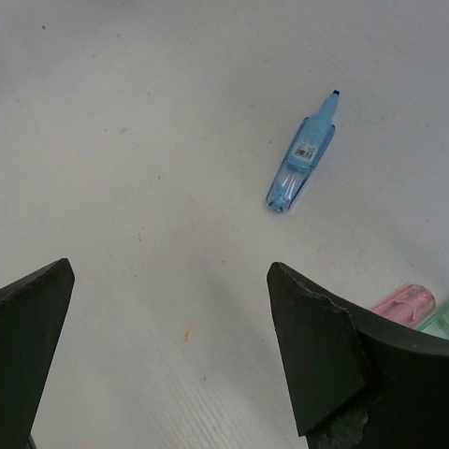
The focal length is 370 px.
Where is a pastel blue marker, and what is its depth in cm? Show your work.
Position in the image: (313, 136)
Opposite edges: (291, 143), (320, 158)
Size in pixels = √((320 − 291)² + (158 − 143)²) = 33 px
True size ≈ 2.5 cm
Distance from the camera = focal length × true size / size in pixels = 370 × 2.5 / 33 = 28.0 cm
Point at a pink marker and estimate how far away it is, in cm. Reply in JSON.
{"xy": [410, 306], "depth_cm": 23.5}
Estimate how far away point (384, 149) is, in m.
0.28
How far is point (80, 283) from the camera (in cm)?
30.9
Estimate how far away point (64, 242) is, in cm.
32.6
